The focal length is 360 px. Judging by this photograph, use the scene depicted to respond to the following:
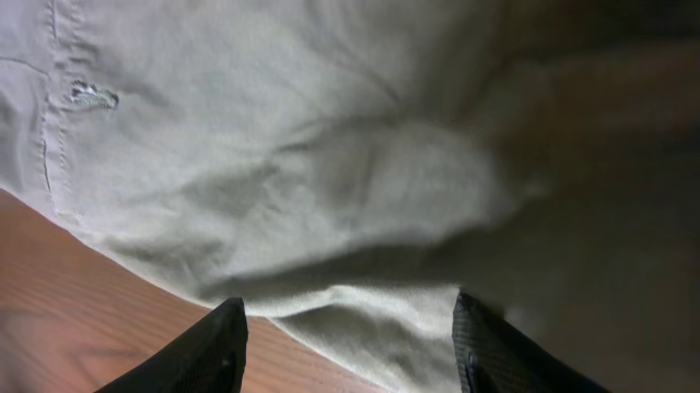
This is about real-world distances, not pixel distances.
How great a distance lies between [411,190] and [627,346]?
80mm

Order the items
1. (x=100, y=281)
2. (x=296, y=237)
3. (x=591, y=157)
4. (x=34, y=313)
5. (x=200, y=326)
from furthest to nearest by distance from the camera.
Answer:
(x=34, y=313) → (x=100, y=281) → (x=296, y=237) → (x=591, y=157) → (x=200, y=326)

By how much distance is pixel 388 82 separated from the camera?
0.11 m

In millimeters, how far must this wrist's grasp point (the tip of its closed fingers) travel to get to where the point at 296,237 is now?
51

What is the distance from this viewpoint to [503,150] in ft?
0.34

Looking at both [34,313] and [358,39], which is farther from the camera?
[34,313]

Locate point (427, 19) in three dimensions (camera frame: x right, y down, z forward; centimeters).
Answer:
(2.3, -4.9, 9.9)

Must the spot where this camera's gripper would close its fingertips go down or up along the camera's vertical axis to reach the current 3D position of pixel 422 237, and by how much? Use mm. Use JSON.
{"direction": "up", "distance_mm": 20}

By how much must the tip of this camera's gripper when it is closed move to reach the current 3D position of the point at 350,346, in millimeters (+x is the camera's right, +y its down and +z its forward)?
(2, 26, 48)

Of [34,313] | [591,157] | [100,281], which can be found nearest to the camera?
[591,157]

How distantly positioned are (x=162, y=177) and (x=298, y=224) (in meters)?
0.06

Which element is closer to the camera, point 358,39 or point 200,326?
point 200,326

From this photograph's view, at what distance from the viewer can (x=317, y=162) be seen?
12.7 centimetres

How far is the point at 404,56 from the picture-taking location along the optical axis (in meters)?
0.10

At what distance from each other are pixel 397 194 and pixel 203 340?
2.87 inches

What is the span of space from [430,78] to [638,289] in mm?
85

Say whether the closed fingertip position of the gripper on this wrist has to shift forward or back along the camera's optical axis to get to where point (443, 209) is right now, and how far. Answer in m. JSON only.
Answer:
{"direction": "forward", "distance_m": 0.019}

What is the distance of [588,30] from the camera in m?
0.09

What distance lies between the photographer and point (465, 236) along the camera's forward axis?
0.12m

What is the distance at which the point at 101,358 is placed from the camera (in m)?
0.27

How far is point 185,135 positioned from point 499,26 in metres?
0.12

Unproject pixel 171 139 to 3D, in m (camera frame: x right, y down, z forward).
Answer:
(-0.070, -0.022, 0.141)

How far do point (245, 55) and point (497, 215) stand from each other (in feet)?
0.32

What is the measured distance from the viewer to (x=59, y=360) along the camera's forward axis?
0.979 feet

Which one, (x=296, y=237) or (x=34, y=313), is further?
(x=34, y=313)

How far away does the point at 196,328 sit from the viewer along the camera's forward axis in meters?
0.07

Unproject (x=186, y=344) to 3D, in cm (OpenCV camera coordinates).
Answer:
(-3.1, 2.8, 6.7)
